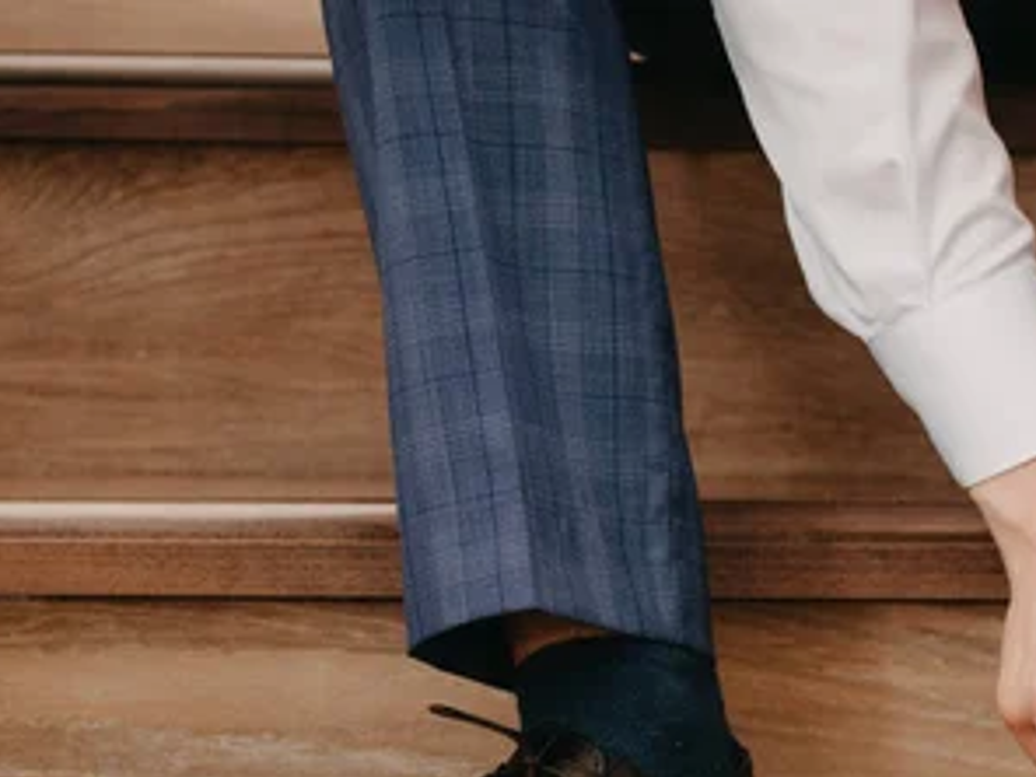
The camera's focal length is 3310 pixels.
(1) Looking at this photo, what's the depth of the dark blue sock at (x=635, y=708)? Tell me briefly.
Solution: The z-distance from the camera to the dark blue sock at (x=635, y=708) is 1402mm.
